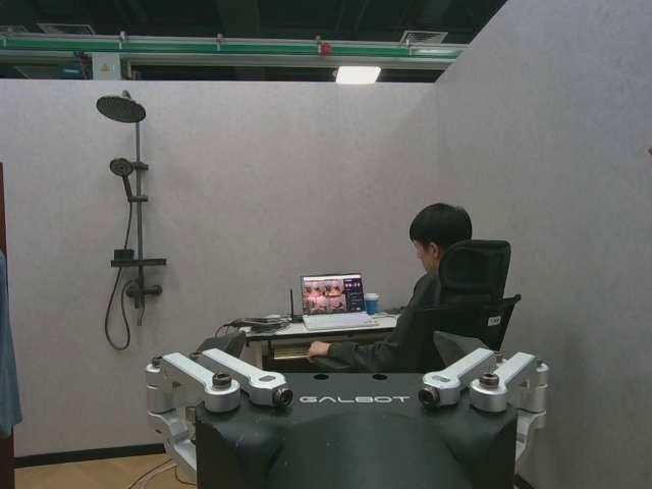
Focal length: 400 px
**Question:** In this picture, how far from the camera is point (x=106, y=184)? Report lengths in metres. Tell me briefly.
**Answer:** Point (x=106, y=184) is at a depth of 2.30 meters.

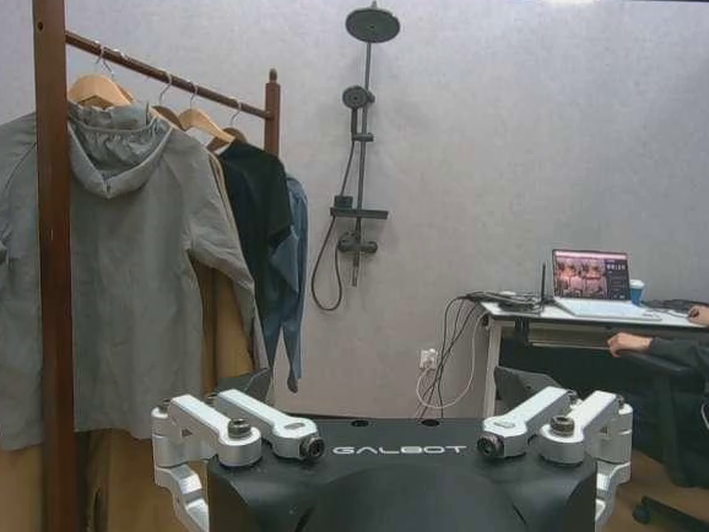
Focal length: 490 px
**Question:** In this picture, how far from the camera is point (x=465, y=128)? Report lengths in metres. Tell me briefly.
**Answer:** Point (x=465, y=128) is at a depth of 2.34 meters.

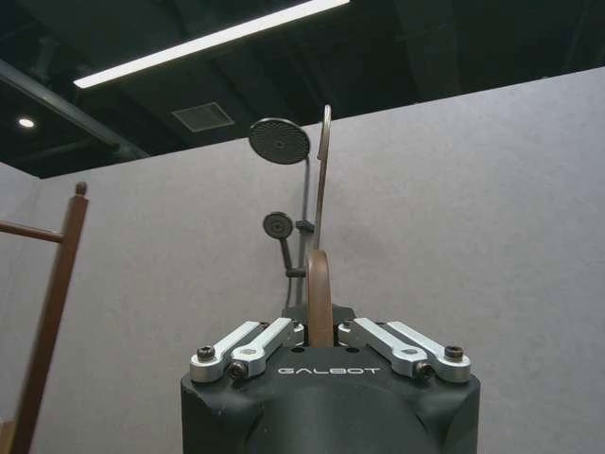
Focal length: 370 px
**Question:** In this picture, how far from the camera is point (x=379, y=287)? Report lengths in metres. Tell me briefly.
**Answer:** Point (x=379, y=287) is at a depth of 1.36 meters.

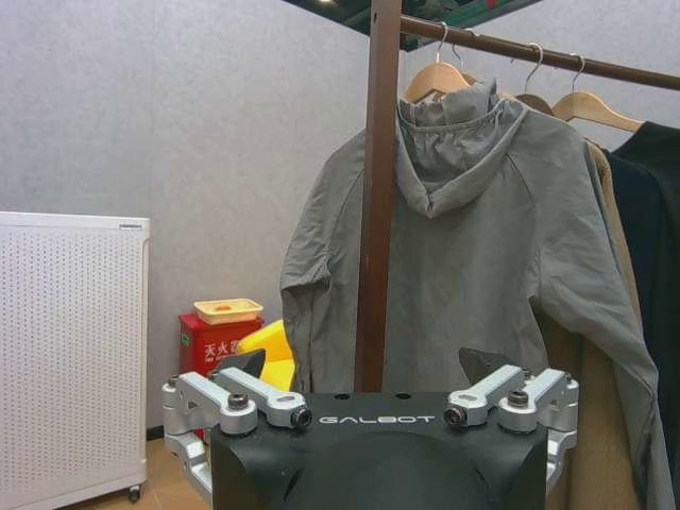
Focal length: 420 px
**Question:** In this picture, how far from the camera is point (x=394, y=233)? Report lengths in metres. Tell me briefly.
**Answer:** Point (x=394, y=233) is at a depth of 0.70 meters.

